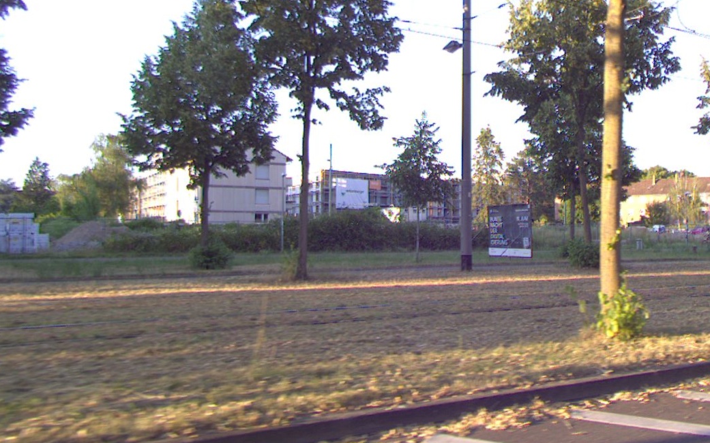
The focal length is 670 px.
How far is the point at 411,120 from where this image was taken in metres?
32.7

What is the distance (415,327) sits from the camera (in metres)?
8.47

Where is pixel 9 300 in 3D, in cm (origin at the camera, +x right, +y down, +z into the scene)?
(-557, 124, 1188)

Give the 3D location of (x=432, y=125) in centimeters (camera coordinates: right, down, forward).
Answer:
(384, -458, 3289)

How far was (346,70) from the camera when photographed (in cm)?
1810

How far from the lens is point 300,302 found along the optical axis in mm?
11076

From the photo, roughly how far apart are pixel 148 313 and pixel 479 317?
187 inches

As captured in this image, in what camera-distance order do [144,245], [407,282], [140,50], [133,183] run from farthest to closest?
[133,183] > [144,245] > [140,50] > [407,282]

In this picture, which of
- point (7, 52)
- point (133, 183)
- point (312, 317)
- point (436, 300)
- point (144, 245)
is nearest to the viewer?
point (312, 317)

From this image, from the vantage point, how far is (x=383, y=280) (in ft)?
50.2

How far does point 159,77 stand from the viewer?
26.3m

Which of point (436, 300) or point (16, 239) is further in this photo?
point (16, 239)

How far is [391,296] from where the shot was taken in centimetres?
1182

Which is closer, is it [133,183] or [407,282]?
[407,282]

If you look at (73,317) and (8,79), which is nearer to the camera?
(73,317)

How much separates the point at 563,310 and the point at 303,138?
381 inches

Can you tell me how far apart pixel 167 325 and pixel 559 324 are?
16.3 ft

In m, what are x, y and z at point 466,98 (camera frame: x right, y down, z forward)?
(3.30, -3.50, 19.54)

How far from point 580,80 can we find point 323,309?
15.2 m

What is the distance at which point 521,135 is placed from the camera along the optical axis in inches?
1421

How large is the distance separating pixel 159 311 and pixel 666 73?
1790cm

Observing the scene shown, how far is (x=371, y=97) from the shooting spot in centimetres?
1841

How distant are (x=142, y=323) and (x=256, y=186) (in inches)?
2862
